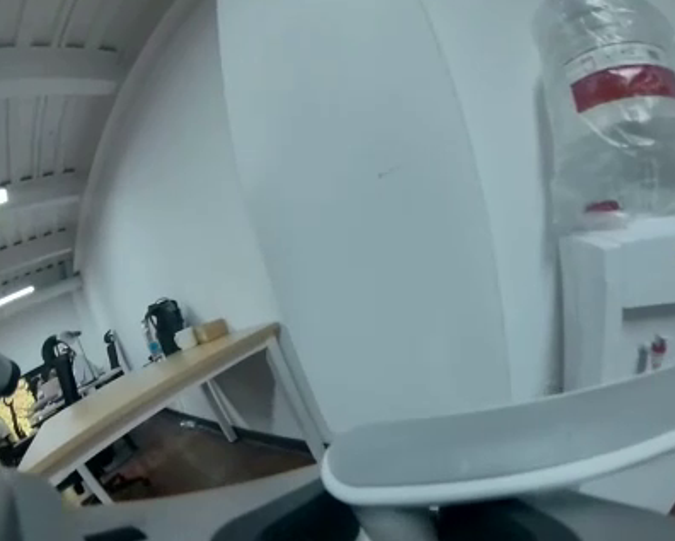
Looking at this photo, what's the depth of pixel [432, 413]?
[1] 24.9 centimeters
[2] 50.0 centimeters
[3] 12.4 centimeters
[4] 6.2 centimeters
[2] 50.0 centimeters
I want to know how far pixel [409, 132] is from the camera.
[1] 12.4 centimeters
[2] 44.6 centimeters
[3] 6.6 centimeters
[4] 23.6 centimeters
[2] 44.6 centimeters
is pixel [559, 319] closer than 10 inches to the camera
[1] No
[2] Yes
[1] No
